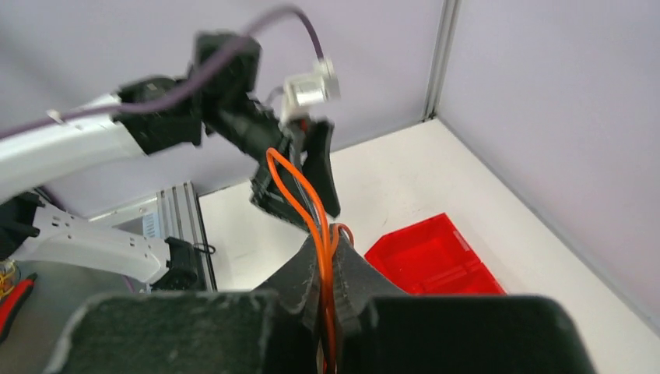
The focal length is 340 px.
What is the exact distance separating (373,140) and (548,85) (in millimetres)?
429

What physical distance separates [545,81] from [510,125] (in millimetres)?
132

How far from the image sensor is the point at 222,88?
380 millimetres

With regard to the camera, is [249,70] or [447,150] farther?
[447,150]

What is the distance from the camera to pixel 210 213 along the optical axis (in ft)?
2.669

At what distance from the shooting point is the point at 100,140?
14.09 inches

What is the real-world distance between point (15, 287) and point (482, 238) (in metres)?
0.994

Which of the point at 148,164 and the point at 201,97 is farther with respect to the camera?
the point at 148,164

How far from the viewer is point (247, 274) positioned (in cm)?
70.2

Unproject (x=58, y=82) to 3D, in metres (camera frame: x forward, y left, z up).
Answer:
(0.599, 0.490, 0.193)

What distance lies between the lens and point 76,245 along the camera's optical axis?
0.460m

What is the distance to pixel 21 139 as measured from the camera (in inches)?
13.32

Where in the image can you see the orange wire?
(322, 253)

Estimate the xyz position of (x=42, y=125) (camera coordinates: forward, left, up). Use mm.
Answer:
(351, 304, 68)

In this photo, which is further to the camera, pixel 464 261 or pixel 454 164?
pixel 454 164

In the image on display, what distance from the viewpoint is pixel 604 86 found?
54.4cm

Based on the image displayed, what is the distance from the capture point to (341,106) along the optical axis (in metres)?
0.891

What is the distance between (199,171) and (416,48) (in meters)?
0.640
